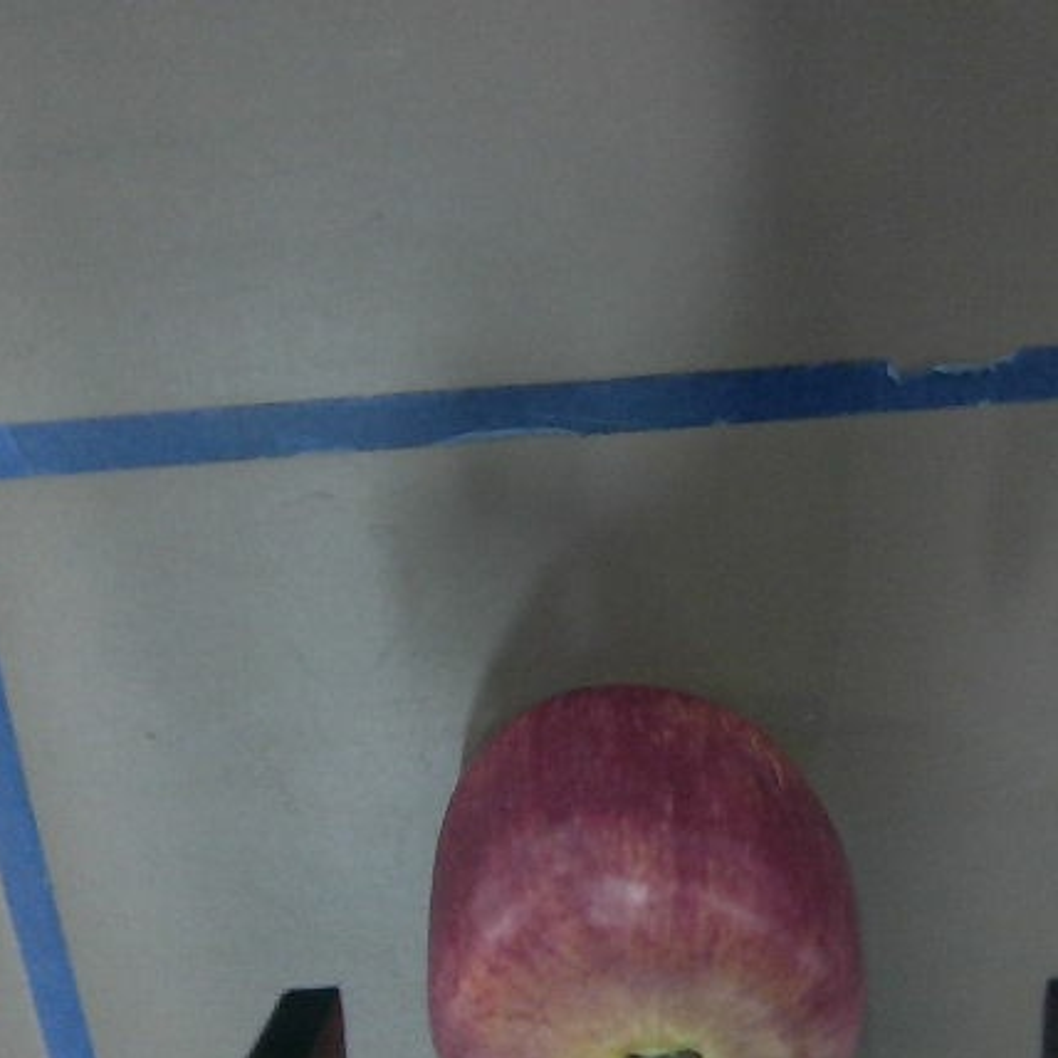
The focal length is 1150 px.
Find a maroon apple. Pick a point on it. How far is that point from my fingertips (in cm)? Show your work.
Where the fingertips would meet: pixel (686, 1009), depth: about 16.0 cm
Maroon apple: pixel (648, 982), depth: about 16.7 cm
Forward = object depth - fingertip depth = 16.7 - 16.0 = 0.7 cm
Right of the fingertips: about -0.5 cm
Down from the fingertips: about -0.1 cm
Total distance = sqrt(forward^2 + right^2 + down^2) = sqrt(0.7^2 + (-0.5)^2 + (-0.1)^2) = 0.9 cm
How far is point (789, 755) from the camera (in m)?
0.229
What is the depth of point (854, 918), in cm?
18.7
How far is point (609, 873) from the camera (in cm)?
16.9
